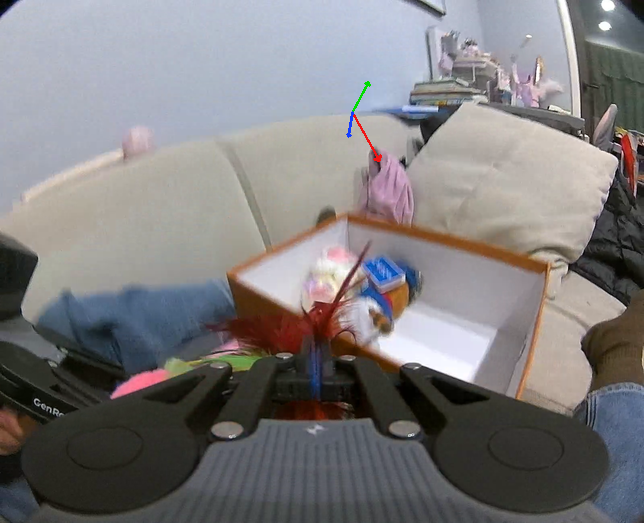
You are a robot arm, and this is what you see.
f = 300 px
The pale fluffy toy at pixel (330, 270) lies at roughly 0.386m from the camera.
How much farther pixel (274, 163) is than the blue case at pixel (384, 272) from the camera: 0.171m.
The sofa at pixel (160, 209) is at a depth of 0.422m.
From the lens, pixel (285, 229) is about 0.545m away.
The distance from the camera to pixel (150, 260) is 0.402m.
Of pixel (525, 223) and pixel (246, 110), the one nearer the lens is pixel (525, 223).
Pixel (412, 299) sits 0.400m from the camera.
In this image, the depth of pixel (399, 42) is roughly 0.934m.
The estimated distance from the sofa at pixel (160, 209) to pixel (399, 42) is 1.148m.
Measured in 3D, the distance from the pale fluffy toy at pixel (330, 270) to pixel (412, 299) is 0.121m.
